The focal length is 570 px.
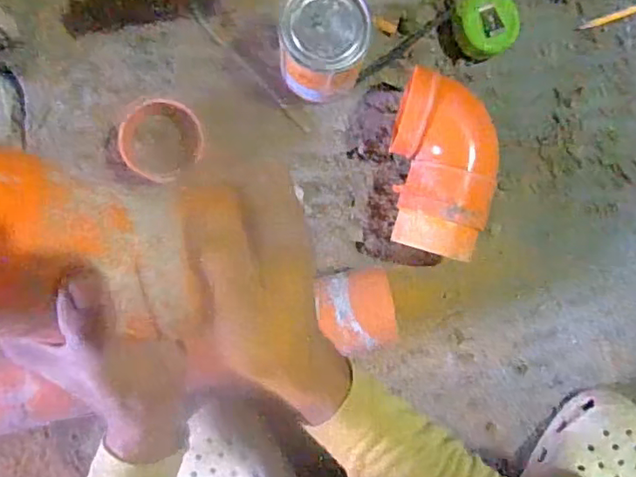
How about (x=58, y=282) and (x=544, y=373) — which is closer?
(x=58, y=282)

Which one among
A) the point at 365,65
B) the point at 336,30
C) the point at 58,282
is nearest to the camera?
the point at 58,282

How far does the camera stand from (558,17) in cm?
61.9

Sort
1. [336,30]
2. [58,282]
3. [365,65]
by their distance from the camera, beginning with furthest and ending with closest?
[365,65] → [336,30] → [58,282]

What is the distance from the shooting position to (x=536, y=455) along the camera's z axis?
0.598 meters

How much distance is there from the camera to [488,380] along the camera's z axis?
0.617 m

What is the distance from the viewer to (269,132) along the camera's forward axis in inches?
23.98

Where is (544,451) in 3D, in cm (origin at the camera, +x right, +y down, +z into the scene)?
(24.1, 22.6, 59.7)

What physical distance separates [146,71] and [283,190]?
0.191 meters

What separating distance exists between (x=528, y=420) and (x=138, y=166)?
486 mm

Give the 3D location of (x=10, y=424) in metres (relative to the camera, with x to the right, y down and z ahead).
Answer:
(-0.287, 0.173, 0.531)

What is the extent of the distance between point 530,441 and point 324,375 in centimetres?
23.2

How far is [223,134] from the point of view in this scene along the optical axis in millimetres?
616

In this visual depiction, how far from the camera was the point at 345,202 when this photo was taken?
61.3cm

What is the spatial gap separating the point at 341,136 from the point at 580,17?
0.945 feet

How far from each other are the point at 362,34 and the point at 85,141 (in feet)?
1.019

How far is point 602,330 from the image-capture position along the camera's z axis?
62.0cm

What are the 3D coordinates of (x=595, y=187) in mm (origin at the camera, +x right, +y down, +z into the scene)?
(304, -56, 625)

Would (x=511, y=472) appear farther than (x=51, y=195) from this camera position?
Yes

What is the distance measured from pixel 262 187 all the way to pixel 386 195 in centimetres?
13.3

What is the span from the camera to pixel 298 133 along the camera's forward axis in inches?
23.81

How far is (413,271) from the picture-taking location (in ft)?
2.021
